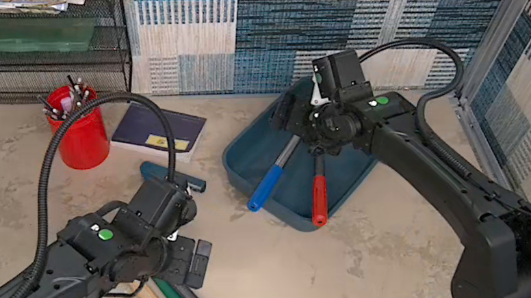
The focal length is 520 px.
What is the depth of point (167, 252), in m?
0.694
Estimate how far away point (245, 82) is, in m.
1.253
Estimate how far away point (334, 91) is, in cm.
71.9
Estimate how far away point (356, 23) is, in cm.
113.2
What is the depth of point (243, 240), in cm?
100.7
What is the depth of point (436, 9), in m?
1.106
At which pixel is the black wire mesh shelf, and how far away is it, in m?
(109, 56), 1.170 m
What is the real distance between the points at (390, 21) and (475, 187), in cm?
67.5
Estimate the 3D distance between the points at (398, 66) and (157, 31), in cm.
57.4
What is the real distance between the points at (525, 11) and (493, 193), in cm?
70.5
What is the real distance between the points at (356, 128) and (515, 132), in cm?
63.7
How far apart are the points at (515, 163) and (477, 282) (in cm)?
70.1
